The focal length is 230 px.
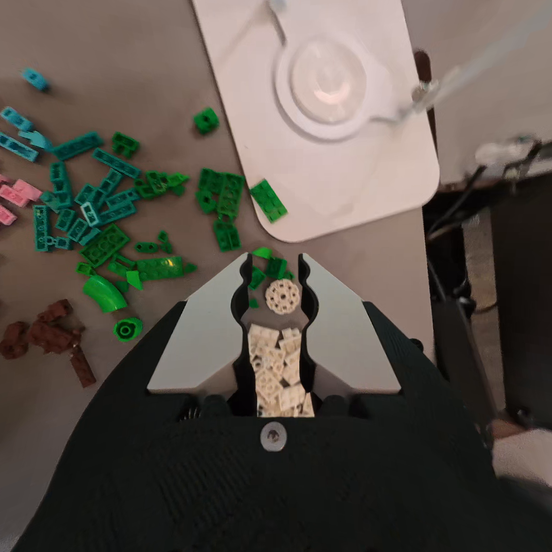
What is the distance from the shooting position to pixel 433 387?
0.06m

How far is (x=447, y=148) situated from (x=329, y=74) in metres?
0.12

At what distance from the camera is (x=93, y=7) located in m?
0.17

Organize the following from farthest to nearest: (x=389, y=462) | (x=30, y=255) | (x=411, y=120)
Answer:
(x=411, y=120) > (x=30, y=255) > (x=389, y=462)

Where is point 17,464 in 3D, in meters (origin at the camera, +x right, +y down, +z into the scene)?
(-0.191, 0.139, 0.171)

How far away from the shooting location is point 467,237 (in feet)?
0.86

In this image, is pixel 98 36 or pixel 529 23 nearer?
pixel 98 36

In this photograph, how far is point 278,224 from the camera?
18.8 cm

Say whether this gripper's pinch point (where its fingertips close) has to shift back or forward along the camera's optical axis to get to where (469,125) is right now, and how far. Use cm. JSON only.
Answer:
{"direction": "forward", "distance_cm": 5.9}

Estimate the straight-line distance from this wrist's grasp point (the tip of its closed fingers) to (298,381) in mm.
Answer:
111

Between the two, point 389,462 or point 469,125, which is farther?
point 469,125

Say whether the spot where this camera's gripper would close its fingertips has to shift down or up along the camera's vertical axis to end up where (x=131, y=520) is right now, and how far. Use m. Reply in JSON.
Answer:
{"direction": "down", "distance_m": 0.055}

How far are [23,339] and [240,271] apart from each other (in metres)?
0.18

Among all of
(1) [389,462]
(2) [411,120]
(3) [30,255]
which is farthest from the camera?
(2) [411,120]

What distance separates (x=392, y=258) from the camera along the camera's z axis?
0.678ft

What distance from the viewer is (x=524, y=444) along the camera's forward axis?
23.5cm

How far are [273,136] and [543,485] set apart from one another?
0.42 metres

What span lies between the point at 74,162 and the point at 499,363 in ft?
1.49

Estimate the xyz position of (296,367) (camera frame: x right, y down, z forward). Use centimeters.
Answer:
(1.7, 7.6, 19.1)

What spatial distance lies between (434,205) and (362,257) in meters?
0.10

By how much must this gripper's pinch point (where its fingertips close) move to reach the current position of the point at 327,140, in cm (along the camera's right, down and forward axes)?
(4.2, -9.8, 3.8)

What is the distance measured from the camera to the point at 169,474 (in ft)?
0.15

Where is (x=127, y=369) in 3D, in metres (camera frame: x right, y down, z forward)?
(-0.044, 0.028, 0.068)

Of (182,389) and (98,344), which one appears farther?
(98,344)

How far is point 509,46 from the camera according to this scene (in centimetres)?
12.0

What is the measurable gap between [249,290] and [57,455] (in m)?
0.19

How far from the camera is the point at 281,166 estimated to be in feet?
0.61
